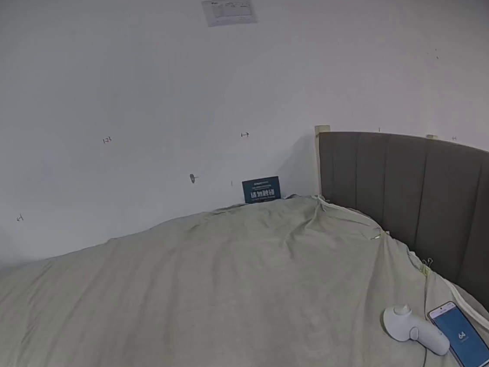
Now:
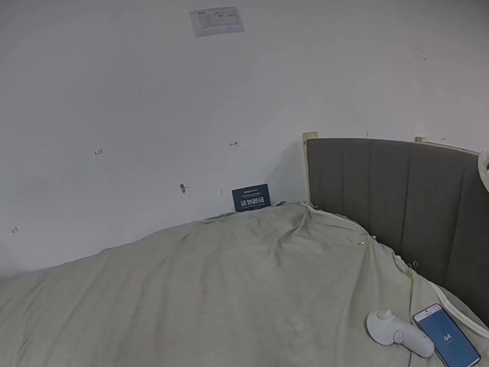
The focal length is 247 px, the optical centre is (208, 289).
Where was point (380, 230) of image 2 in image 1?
[394, 225]
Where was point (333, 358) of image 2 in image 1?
[350, 353]
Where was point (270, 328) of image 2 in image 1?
[285, 320]
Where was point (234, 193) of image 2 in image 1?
[244, 184]
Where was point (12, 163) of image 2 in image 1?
[18, 151]
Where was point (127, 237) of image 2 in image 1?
[134, 227]
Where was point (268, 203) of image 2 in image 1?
[279, 195]
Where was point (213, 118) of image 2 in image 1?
[225, 108]
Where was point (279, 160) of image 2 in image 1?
[291, 153]
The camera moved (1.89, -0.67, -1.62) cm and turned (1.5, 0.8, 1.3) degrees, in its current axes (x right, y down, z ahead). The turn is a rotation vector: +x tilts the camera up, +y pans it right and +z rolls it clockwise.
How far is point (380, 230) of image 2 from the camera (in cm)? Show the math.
In image 1: (394, 225)
Lens distortion: too large to triangulate
Depth ~ 56.9 cm
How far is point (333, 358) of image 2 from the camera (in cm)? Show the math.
In image 1: (350, 353)
Lens distortion: too large to triangulate
Depth ~ 35.9 cm
